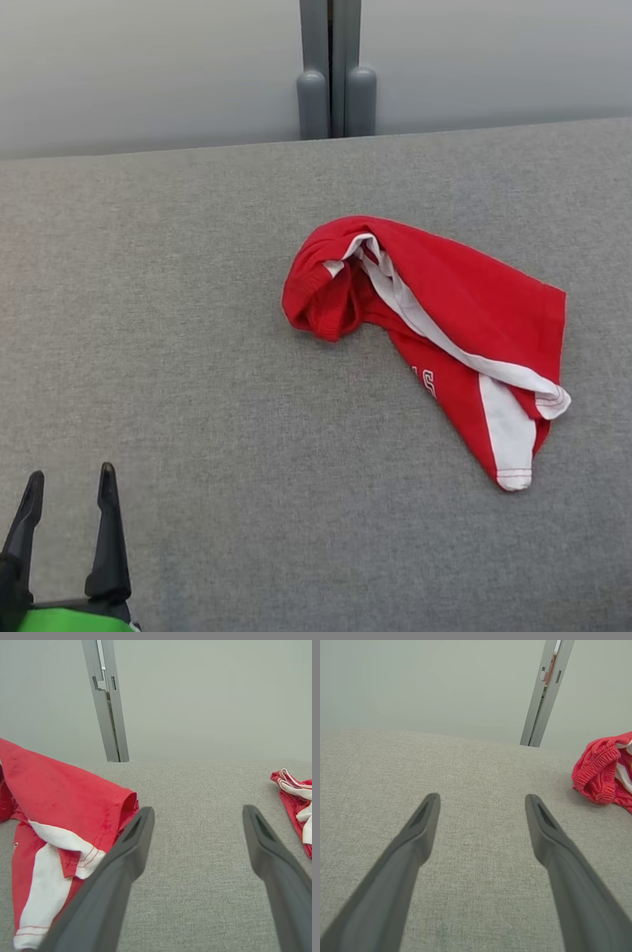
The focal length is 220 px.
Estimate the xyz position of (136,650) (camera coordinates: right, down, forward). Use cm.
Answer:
(-5.1, -39.7, 61.4)

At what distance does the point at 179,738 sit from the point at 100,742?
0.851ft

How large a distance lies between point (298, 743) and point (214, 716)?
0.31 metres

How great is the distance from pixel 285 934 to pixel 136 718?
72.0 cm

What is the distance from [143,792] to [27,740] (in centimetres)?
61.8

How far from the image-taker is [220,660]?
60.1 centimetres

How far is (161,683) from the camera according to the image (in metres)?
0.65

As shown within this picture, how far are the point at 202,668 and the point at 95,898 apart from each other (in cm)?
69.1

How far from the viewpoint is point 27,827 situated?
0.26 meters

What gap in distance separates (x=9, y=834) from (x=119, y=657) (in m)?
0.55

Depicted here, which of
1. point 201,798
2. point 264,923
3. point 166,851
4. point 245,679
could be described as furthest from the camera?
point 245,679

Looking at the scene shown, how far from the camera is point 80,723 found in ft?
2.43

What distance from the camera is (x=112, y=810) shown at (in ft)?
0.80

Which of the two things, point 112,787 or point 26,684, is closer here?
point 112,787

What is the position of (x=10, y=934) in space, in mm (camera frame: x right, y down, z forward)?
(-117, 111, 193)

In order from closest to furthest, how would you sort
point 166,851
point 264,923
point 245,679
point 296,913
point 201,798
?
point 296,913 → point 264,923 → point 166,851 → point 201,798 → point 245,679

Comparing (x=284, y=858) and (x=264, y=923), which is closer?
(x=284, y=858)

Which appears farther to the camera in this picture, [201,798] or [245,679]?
[245,679]

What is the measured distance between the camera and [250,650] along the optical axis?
1.895 feet

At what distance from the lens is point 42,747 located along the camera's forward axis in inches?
31.34

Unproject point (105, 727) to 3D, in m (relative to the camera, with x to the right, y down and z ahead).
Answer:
(-0.161, -0.218, 0.741)

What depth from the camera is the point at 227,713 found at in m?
0.67

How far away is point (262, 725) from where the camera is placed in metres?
0.68
